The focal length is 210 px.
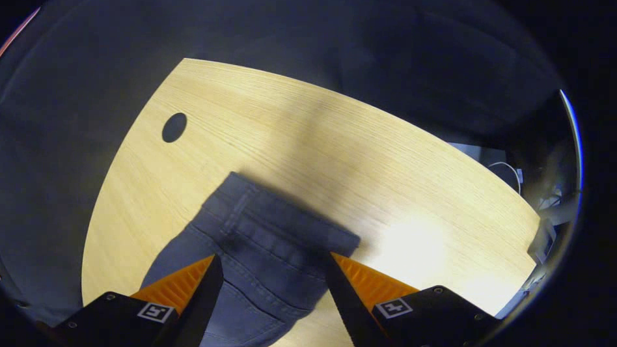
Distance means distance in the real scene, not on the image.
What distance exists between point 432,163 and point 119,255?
48.2 cm

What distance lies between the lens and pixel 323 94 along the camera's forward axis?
0.236 meters

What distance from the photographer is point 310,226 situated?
0.185 metres

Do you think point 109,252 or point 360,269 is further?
point 109,252

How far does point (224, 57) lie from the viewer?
14.91 inches

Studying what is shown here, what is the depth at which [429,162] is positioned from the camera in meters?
0.190

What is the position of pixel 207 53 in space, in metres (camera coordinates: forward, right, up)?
(0.350, -0.206, 0.305)

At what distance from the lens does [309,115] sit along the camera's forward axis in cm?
22.9

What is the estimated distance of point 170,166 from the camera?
24.5cm

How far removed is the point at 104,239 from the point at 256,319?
0.354 meters

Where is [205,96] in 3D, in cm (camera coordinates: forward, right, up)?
(27.3, -15.3, 13.8)

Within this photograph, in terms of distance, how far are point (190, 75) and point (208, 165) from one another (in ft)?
0.742

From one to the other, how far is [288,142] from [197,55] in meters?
0.351

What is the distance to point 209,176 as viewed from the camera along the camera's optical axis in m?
0.228

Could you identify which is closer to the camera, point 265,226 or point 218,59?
point 265,226

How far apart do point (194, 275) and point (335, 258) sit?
0.096 meters

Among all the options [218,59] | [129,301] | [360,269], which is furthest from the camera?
[218,59]

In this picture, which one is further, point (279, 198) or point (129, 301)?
point (279, 198)

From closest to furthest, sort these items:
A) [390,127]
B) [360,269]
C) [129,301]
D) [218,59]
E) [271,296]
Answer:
[129,301] → [360,269] → [271,296] → [390,127] → [218,59]

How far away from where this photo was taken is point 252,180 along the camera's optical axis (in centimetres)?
21.7

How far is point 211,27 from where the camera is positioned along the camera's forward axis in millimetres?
300

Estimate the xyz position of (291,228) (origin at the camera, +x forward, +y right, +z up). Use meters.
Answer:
(0.187, -0.014, -0.057)

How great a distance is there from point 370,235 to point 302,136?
0.441ft
